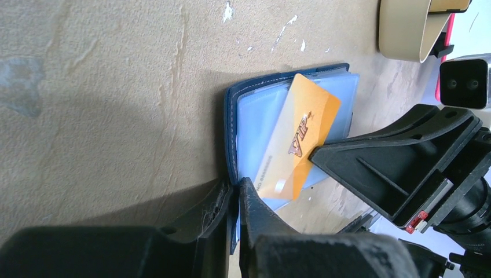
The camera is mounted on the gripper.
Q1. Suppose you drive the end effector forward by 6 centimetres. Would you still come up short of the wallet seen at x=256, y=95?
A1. Nope.

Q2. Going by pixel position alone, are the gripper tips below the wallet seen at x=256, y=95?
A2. Yep.

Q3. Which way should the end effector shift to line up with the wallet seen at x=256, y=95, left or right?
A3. Right.

